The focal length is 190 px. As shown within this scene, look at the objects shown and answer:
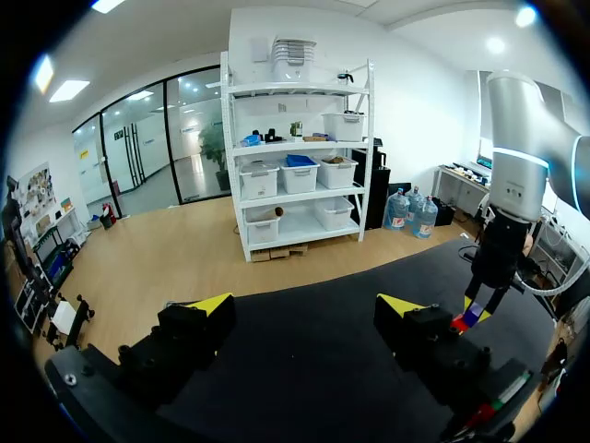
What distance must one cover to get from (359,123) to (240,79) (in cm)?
108.1

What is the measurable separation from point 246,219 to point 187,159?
179.4 cm

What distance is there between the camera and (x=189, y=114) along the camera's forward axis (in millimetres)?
2082

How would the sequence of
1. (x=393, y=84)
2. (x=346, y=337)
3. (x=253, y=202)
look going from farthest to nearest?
(x=393, y=84)
(x=253, y=202)
(x=346, y=337)

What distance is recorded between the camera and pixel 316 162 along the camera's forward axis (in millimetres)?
1491

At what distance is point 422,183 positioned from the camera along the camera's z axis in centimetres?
225.2

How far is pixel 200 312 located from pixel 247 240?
158.1 cm

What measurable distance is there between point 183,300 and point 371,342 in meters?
1.423

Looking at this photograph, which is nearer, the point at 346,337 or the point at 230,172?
the point at 346,337

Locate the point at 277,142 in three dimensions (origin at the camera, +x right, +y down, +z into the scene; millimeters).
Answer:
(-196, -625, 1365)

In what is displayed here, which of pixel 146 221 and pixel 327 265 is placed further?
pixel 146 221

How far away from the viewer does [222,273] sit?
59.27 inches

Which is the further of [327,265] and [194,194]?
[194,194]

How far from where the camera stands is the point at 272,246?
172.7 cm

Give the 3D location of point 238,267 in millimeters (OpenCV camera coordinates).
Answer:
(-565, 359, 1583)

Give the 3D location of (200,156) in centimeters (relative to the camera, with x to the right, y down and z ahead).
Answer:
(-153.6, -102.6, 246.4)

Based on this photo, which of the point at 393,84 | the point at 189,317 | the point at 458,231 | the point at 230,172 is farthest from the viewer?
the point at 458,231

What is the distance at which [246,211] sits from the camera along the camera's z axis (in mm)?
1620

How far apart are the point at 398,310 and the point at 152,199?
357.8 cm

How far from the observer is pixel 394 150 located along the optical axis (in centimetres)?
195.0

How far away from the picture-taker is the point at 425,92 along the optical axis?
5.421 feet

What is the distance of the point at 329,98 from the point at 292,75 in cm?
58.1

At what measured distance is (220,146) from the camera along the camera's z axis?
248.1 cm
